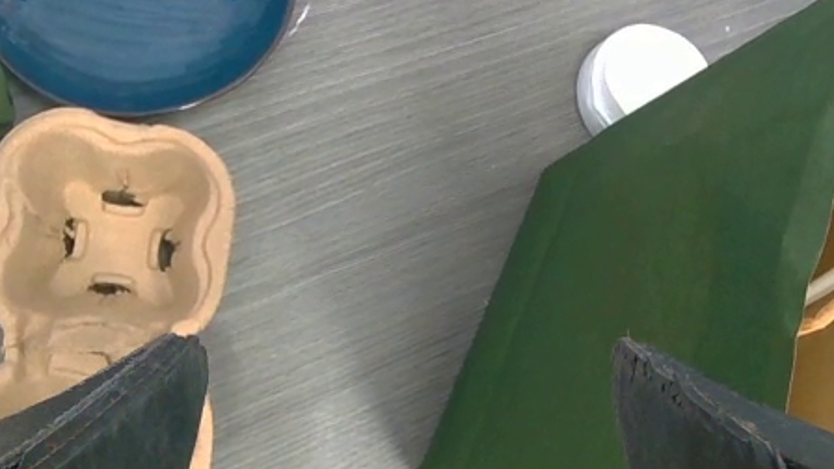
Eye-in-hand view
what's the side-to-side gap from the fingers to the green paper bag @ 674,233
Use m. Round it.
To be in line with the green paper bag @ 674,233, the fingertips should slide 0.09 m right.
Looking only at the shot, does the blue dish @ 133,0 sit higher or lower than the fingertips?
In the shot, the blue dish @ 133,0 appears higher than the fingertips.
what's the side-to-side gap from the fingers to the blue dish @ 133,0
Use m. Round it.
To be in line with the blue dish @ 133,0, the fingertips should slide 0.15 m left.
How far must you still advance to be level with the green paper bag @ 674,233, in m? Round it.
In the pointing direction, the distance still to close between the jaws and the green paper bag @ 674,233 is 0.09 m.
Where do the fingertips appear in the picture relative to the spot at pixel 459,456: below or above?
The fingertips appear above the spot at pixel 459,456 in the picture.
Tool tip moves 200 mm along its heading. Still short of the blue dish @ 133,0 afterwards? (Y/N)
Y
